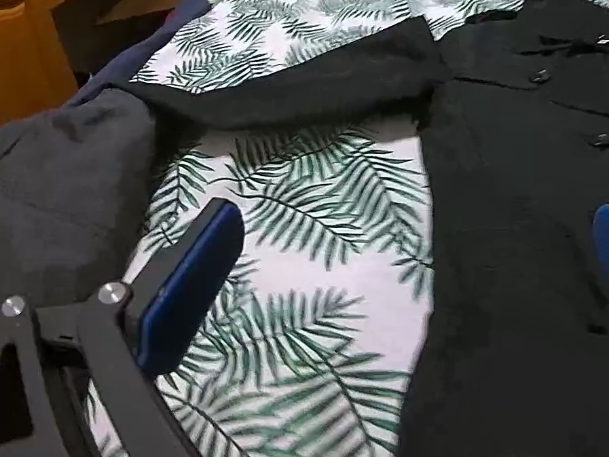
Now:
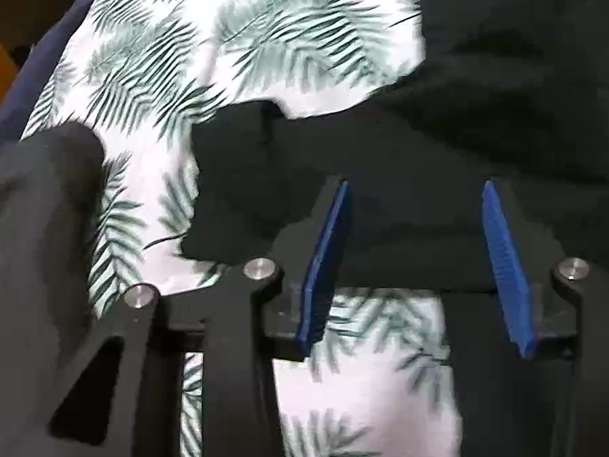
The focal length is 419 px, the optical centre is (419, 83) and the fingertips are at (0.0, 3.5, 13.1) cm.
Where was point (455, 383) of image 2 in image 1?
[434, 280]
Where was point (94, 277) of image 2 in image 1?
[158, 196]
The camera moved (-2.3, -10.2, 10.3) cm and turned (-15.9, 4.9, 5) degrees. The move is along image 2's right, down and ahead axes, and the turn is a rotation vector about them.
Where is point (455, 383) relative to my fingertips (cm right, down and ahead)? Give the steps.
Match in image 1: (434, 280)
Lens distortion: too large to triangulate
Estimated depth ≈ 16.1 cm
Right of the camera ≈ 1.7 cm
Down from the camera ≈ 14.3 cm
Offset = (right, down, depth) − fingertips = (1.7, 14.3, 16.1) − (0.0, 3.5, 13.1) = (1.7, 10.8, 3.0) cm
Between the fingers? no
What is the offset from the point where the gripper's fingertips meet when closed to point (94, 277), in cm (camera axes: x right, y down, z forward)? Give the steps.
Match in image 1: (158, 196)
Lens distortion: too large to triangulate
Estimated depth ≈ 20.5 cm
Right of the camera ≈ -23.1 cm
Down from the camera ≈ 13.8 cm
Offset = (right, down, depth) − fingertips = (-23.1, 13.8, 20.5) − (0.0, 3.5, 13.1) = (-23.1, 10.3, 7.4) cm
Between the fingers? no
